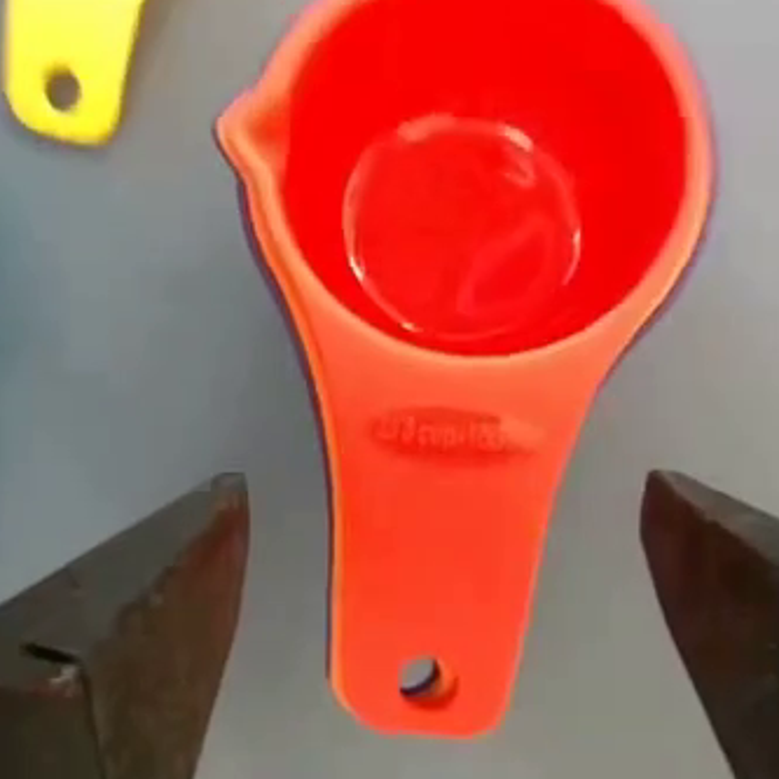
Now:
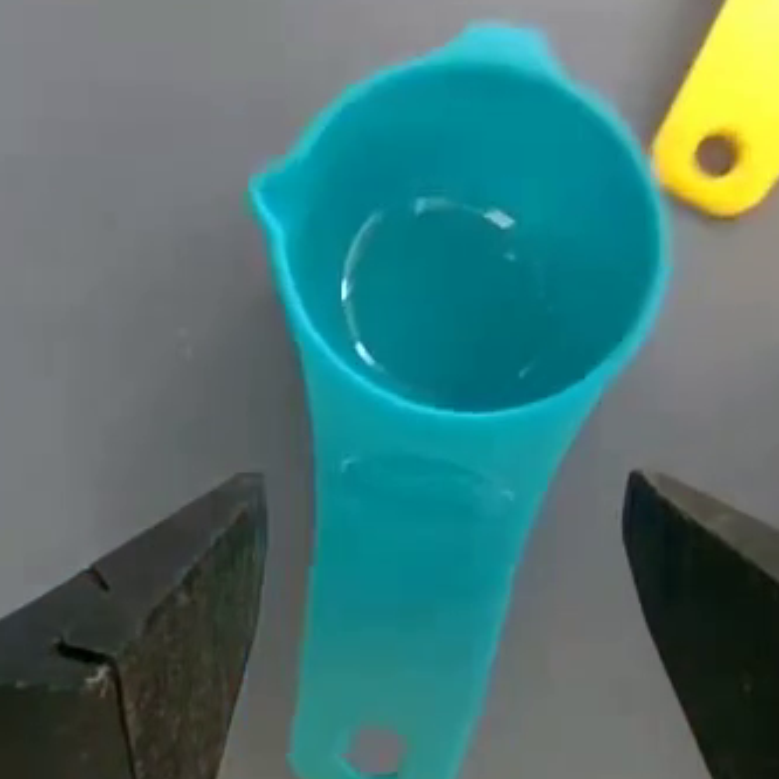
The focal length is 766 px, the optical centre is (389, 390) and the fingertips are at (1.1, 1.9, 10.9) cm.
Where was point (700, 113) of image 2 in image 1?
[32, 51]
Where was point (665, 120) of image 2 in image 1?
[7, 62]
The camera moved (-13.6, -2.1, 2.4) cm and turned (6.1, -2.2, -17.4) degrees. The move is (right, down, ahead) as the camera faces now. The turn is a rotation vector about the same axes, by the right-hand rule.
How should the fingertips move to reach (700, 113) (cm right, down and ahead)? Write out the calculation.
In image 1: (32, 51)
Lens distortion: small
Without the rotation = (32, 51) rotated by (-6.1, 2.2, 17.4) degrees = (180, 67)
Shift in x = 180 - 700 = -520 px
Pixels from centre = 180 - 389 = -209 px
Depth = (focal length * move right - pixels from centre * move ahead) / shift = (766 * (-13.6) - (-209) * 2.4) / (-520) = (-10417.6 - (-501.6)) / (-520) = -9916 / (-520) = 19.1 cm
Right of the camera = (x - centre x) * depth / focal length = (700 - 389) * 19.1 / 766 = 7.8 cm
Down from the camera = (y - centre y) * depth / focal length = (113 - 390) * 19.1 / 766 = -6.9 cm
From the fingertips = (right, down, depth) - fingertips = (7.8, -6.9, 19.1) - (1.1, 1.9, 10.9) = (6.7, -8.8, 8.2) cm
Between the fingers? no
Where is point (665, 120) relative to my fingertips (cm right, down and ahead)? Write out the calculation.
In image 1: (7, 62)
Lens distortion: small
Without the rotation = (7, 62) rotated by (-6.1, 2.2, 17.4) degrees = (155, 70)
Shift in x = 155 - 665 = -510 px
Pixels from centre = 155 - 389 = -234 px
Depth = (focal length * move right - pixels from centre * move ahead) / shift = (766 * (-13.6) - (-234) * 2.4) / (-510) = (-10417.6 - (-561.6)) / (-510) = -9856 / (-510) = 19.3 cm
Right of the camera = (x - centre x) * depth / focal length = (665 - 389) * 19.3 / 766 = 7.0 cm
Down from the camera = (y - centre y) * depth / focal length = (120 - 390) * 19.3 / 766 = -6.8 cm
From the fingertips = (right, down, depth) - fingertips = (7.0, -6.8, 19.3) - (1.1, 1.9, 10.9) = (5.9, -8.7, 8.4) cm
Between the fingers? no
